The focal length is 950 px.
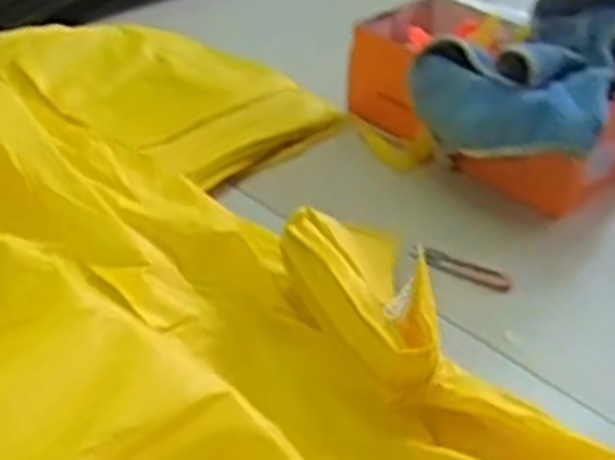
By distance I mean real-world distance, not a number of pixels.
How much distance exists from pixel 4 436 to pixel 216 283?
0.996 ft

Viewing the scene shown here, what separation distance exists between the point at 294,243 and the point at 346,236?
0.194 feet

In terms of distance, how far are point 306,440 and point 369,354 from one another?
0.088 meters

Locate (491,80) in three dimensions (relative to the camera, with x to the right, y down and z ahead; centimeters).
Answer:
(19.2, -15.7, 98.8)

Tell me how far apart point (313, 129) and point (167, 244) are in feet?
0.983

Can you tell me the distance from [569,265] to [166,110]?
0.488m

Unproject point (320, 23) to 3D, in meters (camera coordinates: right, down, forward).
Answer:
(0.024, -0.395, 1.791)

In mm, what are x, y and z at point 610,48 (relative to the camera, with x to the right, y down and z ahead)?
(324, -194, 1010)

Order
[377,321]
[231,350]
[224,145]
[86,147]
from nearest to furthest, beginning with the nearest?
[377,321] < [231,350] < [86,147] < [224,145]

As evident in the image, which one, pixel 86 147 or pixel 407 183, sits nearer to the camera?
pixel 86 147

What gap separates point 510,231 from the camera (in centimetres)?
104.0

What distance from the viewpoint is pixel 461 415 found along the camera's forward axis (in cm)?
73.6

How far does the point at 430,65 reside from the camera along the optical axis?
3.282ft

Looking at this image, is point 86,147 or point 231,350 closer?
point 231,350

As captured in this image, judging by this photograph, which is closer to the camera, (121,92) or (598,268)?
(598,268)

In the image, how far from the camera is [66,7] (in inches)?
52.93

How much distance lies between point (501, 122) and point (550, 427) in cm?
34.8

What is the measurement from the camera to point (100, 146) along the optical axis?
0.964 m

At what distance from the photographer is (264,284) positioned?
842mm

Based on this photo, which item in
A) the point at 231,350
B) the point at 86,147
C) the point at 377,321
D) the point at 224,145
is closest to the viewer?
the point at 377,321

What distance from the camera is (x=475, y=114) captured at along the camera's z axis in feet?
3.165

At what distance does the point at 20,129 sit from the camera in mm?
899

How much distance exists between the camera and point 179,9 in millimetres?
1502
